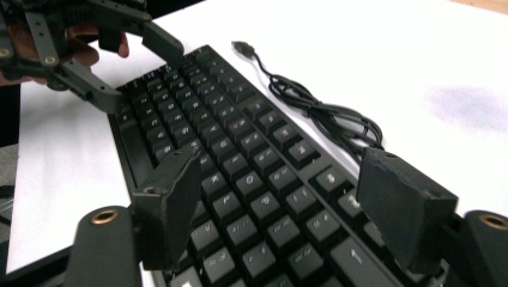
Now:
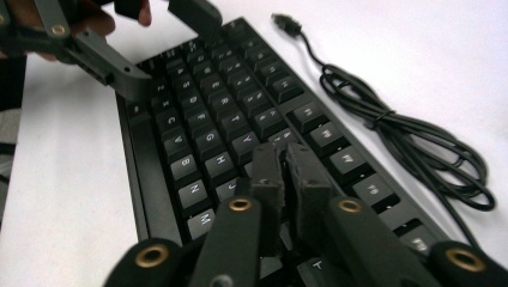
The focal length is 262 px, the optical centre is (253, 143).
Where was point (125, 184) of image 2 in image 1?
[118, 176]
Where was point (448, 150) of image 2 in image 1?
[358, 123]
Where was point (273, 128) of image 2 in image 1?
[232, 119]
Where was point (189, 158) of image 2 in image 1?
[170, 146]
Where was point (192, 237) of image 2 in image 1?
hidden
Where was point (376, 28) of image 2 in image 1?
[312, 46]
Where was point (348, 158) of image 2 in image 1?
[285, 133]
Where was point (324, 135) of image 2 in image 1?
[269, 120]
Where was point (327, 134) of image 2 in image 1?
[271, 119]
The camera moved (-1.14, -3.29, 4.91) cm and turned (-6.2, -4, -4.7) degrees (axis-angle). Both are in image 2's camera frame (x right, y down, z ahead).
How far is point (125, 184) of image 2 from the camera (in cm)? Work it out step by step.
Same point in image 1: (118, 176)
Lens distortion: small
Corrected for the turn = (118, 176) rotated by (6.2, 4, 4.7) degrees = (140, 137)
Disparity in y = 137 − 184 = -47 px
Pixels from centre = 137 − 143 = -6 px
Depth = (focal length × move down − pixels from centre × move ahead) / disparity = (262 × (-3.29) − (-6) × 4.91) / (-47) = (-861.98 − (-29.46)) / (-47) = -832.52 / (-47) = 17.7 cm
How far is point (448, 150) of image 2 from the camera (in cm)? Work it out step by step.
Same point in image 1: (358, 123)
Lens distortion: small
Corrected for the turn = (358, 123) rotated by (6.2, 4, 4.7) degrees = (384, 103)
Disparity in x = 384 − 448 = -64 px
Pixels from centre = 384 − 253 = 131 px
Depth = (focal length × move right − pixels from centre × move ahead) / disparity = (262 × (-1.14) − 131 × 4.91) / (-64) = (-298.68 − 643.21) / (-64) = -941.89 / (-64) = 14.7 cm
